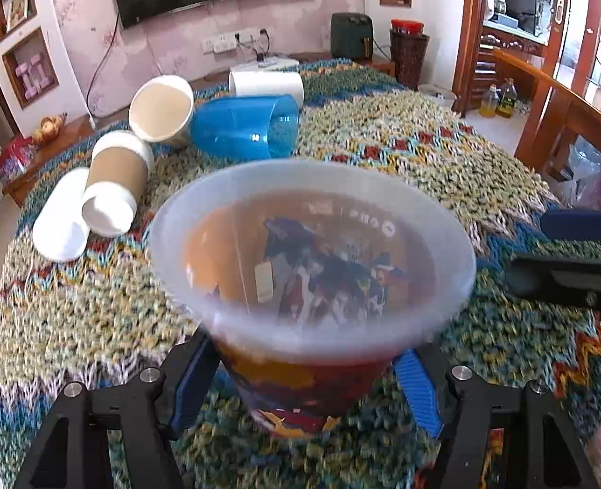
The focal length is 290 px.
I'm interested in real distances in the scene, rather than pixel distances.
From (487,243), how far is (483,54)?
201.0 cm

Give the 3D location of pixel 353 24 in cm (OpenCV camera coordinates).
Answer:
(28.6, -119.6, 121.3)

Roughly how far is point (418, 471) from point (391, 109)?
1.256 ft

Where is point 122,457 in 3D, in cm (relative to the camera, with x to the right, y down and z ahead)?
(-11.1, 13.2, 11.6)

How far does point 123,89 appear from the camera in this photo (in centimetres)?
120.0

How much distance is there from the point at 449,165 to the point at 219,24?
5.132ft

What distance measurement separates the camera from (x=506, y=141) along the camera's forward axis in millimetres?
1457

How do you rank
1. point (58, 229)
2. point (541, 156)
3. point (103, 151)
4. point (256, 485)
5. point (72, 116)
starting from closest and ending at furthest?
point (256, 485) < point (58, 229) < point (103, 151) < point (541, 156) < point (72, 116)

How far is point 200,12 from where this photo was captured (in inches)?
42.59

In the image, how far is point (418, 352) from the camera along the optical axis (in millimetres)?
86

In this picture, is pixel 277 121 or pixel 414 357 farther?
pixel 277 121

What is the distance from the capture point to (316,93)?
1.255 ft

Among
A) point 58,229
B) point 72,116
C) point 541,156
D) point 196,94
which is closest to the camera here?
point 58,229

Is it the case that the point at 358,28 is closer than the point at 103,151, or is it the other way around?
the point at 103,151

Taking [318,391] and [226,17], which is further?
[226,17]

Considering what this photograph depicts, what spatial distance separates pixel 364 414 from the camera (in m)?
0.13

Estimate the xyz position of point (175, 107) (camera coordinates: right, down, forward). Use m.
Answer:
(-0.126, -0.137, 0.245)

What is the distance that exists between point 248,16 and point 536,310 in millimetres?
1744

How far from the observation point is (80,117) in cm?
105.5

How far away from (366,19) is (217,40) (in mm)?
836

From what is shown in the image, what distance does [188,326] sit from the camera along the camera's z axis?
174 millimetres

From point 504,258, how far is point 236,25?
168.3 centimetres

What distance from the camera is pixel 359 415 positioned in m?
0.13
